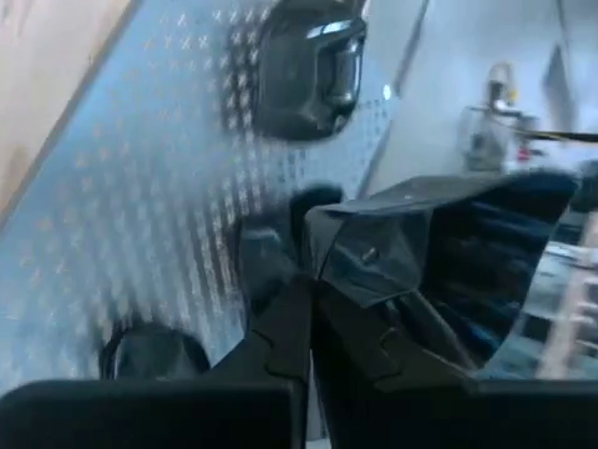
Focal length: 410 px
- the spot at (417, 371) range from camera: 6cm
- depth of the spot at (456, 74): 255cm
- excess range of the spot at (568, 45) relative to the spot at (323, 112): 349cm
- the spot at (482, 130) depth value: 299cm
